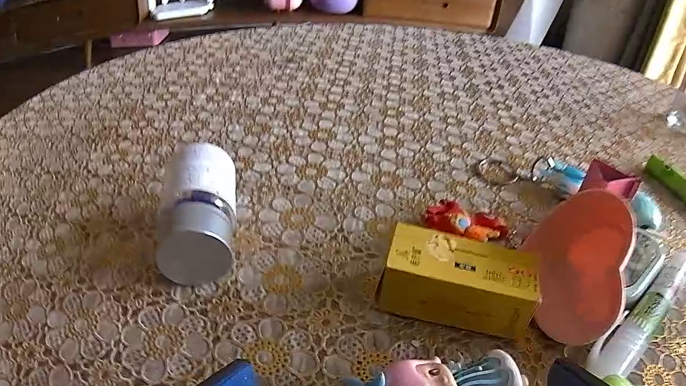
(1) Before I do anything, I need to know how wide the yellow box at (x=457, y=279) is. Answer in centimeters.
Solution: 4.0 cm
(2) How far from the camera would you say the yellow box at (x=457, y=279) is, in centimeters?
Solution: 19.2 cm
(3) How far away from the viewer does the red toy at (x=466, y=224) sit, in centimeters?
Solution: 24.5 cm
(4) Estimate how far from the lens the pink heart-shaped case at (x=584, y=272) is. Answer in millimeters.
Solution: 199 mm
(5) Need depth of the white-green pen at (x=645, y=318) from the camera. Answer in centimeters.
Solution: 20.9 cm
